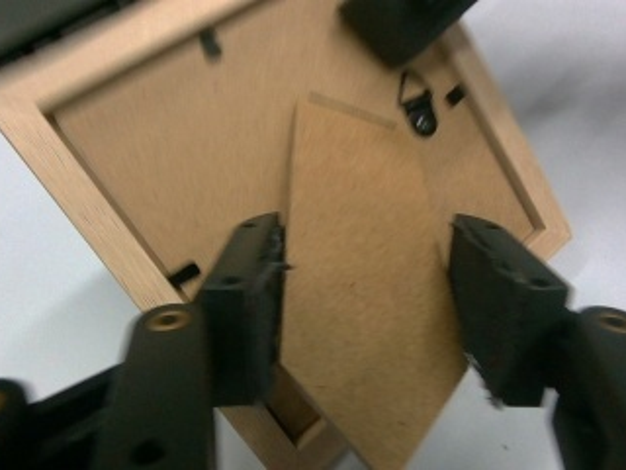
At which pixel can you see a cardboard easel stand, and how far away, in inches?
column 362, row 273, 3 inches
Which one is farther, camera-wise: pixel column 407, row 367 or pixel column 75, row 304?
pixel column 75, row 304
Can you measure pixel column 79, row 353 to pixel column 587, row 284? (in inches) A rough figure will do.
8 inches
